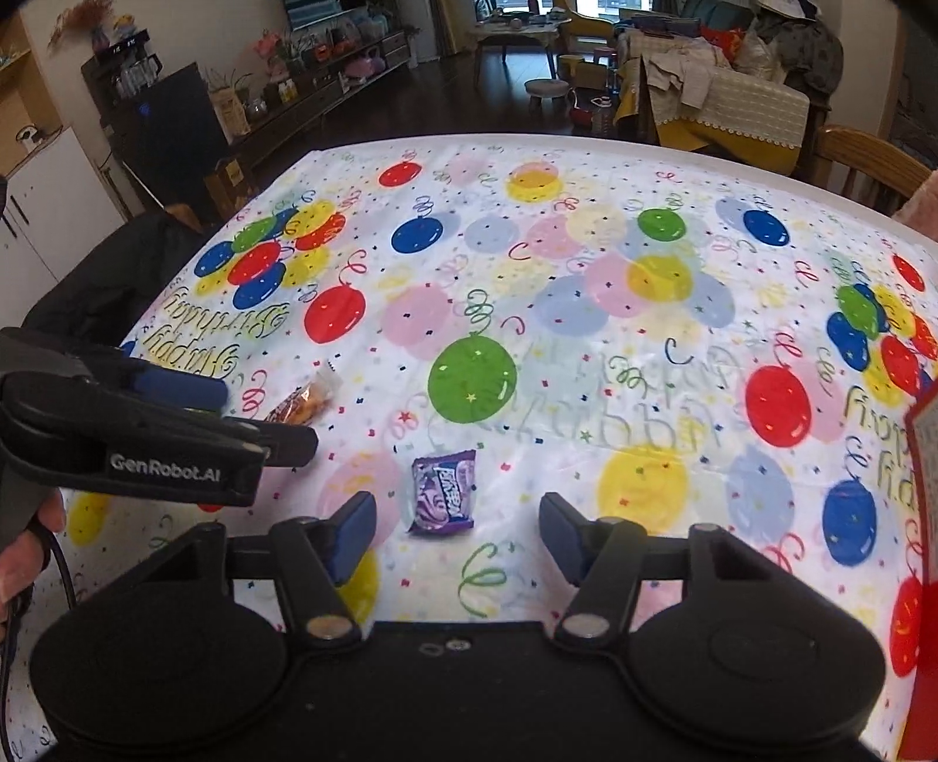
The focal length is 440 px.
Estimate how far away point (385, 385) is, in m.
0.227
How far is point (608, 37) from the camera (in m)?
2.894
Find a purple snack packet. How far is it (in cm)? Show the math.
Pixel: (444, 480)
Endpoints: (416, 491), (470, 492)
Apparent span = sqrt((470 - 416)^2 + (492 - 491)^2) = 54 px
Real span: about 2.3 cm
Distance = focal length * real span / apparent span = 440 * 2.3 / 54 = 18.7 cm
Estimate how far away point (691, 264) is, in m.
0.251
